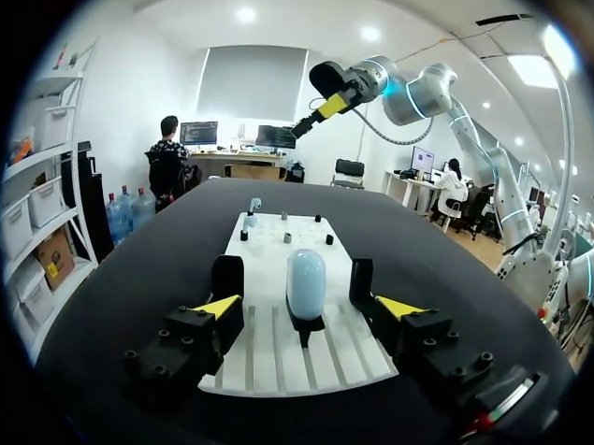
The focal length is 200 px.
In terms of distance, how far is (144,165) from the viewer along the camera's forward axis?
1856 mm

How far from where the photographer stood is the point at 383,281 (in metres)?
0.218

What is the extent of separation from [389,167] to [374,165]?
0.267 metres

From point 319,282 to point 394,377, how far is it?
9.9 centimetres

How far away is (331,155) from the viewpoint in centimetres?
276.6

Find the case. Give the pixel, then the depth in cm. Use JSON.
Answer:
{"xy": [306, 281], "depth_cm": 12.2}

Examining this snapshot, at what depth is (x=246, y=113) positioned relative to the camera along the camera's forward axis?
251.8 centimetres

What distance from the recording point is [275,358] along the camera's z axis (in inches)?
4.41

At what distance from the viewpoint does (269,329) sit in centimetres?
13.7

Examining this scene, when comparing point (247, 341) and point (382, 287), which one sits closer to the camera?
point (247, 341)

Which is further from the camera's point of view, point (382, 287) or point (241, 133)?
point (241, 133)

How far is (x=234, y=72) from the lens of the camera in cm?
223.8

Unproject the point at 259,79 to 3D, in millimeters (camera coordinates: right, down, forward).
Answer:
(-580, -2106, 2320)

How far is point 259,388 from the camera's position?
0.290 feet

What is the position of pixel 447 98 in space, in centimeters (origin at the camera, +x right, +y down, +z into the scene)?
(32.1, -27.4, 26.8)

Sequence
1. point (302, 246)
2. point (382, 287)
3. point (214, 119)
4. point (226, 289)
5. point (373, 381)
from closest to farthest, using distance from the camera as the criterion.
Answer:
1. point (373, 381)
2. point (226, 289)
3. point (382, 287)
4. point (302, 246)
5. point (214, 119)

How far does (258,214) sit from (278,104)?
2.737 meters
